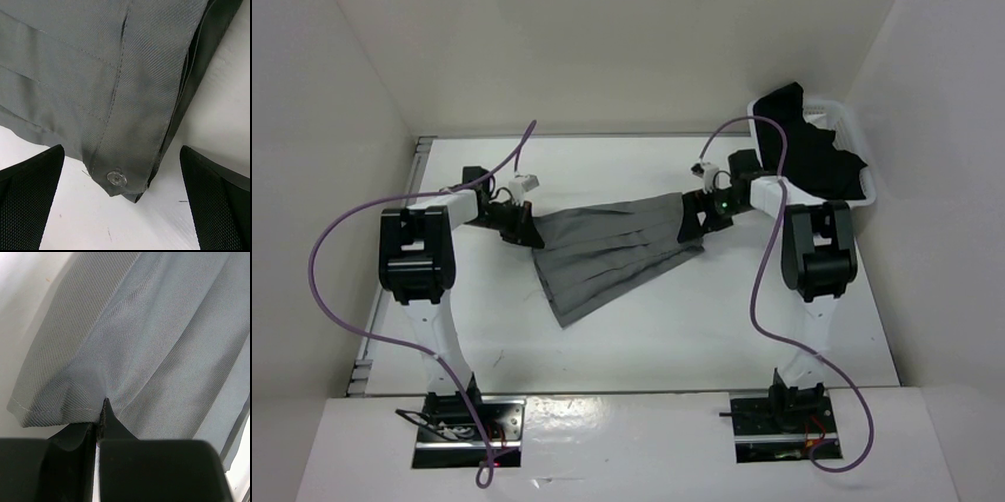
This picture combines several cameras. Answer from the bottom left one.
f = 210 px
Could you estimate how far the spot at (x=240, y=290) is from the camera? Report lengths in centimeters. Roughly is fine. Number only.
=> 22
At what distance from the camera does the fabric at (x=160, y=340) appear? Report lengths in centimeters. Roughly is fine. Number only.
=> 17
Range to the spot at (x=52, y=263)? Report lengths in centimeters. Roughly is fine. Number only.
=> 12
From where this photo was taken, how far away is the spot at (x=212, y=358)? Report lengths in centimeters. Roughly is fine. Number only.
=> 21
The spot at (x=9, y=420) closer than the spot at (x=124, y=391)? (Y/N)
=> Y.
Check whether the distance from the camera to the spot at (x=50, y=305) exceeds 18cm. (Y/N)
=> N.
Could you estimate how far the spot at (x=61, y=264) is from the camera? Report lengths in centimeters. Roughly is fine. Number only.
=> 12
